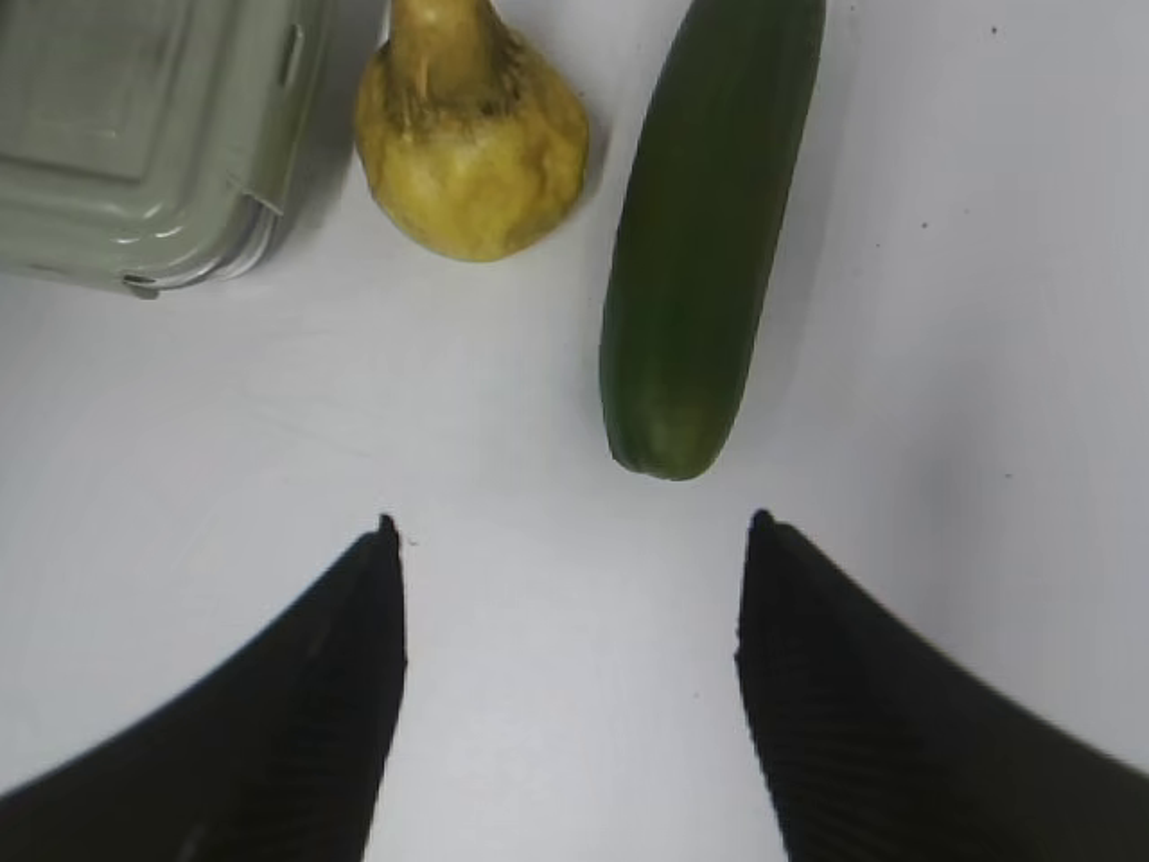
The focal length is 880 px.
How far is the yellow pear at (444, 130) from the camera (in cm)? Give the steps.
Actual size ≈ 6.5 cm
Opposite edges: (356, 130), (587, 130)
Size in pixels = 587 − 356 = 231 px
Distance from the camera = focal length × actual size / size in pixels = 880 × 6.5 / 231 = 24.8 cm
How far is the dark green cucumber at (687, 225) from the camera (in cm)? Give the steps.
Actual size ≈ 4.5 cm
Opposite edges: (623, 211), (774, 246)
Size in pixels = √((774 − 623)² + (246 − 211)²) = 155 px
Distance from the camera = focal length × actual size / size in pixels = 880 × 4.5 / 155 = 25.5 cm
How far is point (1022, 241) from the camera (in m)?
0.277
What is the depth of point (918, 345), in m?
0.275
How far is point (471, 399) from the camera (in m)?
0.283
